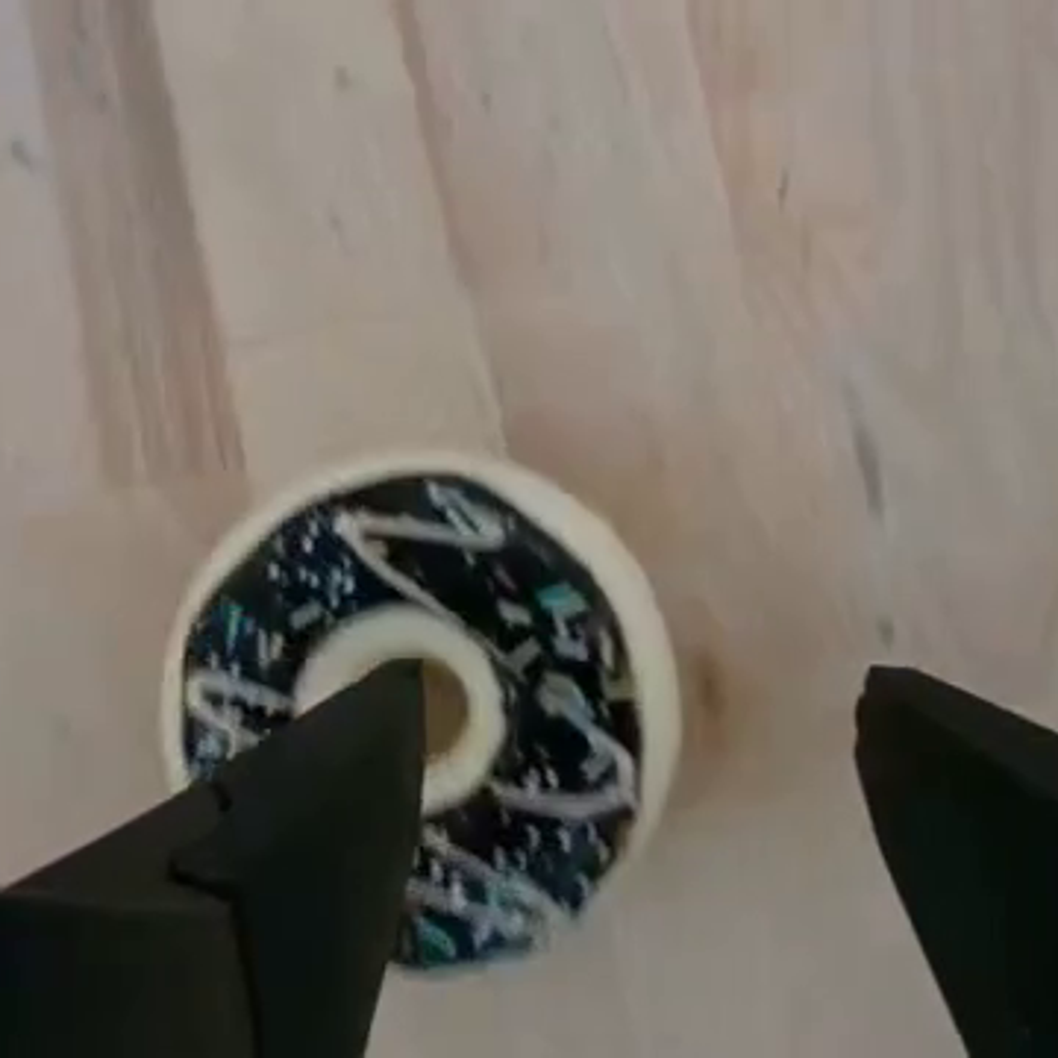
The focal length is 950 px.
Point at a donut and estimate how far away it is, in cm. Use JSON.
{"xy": [427, 556], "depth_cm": 14.4}
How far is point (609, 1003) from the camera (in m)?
0.169
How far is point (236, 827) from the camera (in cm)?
6.6
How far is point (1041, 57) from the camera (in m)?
0.162
